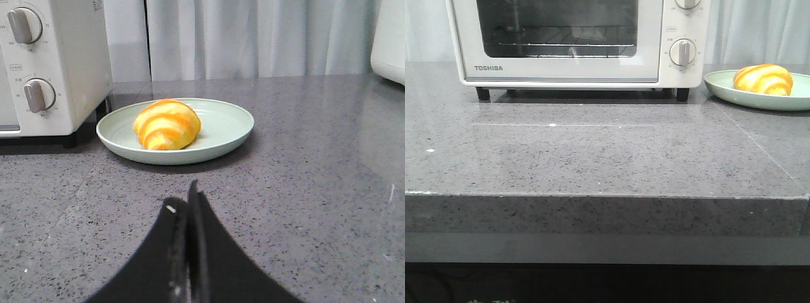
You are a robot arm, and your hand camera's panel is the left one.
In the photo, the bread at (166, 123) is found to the left of the gripper.
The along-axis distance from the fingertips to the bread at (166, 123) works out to 27 centimetres.
